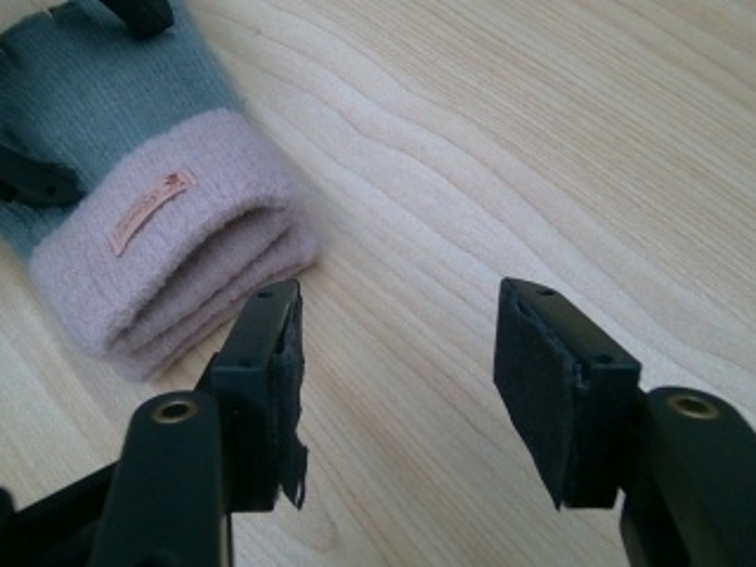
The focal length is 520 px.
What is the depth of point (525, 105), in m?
0.20
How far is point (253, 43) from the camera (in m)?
0.22
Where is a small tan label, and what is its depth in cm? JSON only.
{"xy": [180, 180], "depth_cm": 15.0}
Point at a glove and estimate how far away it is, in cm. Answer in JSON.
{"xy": [185, 230], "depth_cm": 14.2}
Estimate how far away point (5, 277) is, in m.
0.19
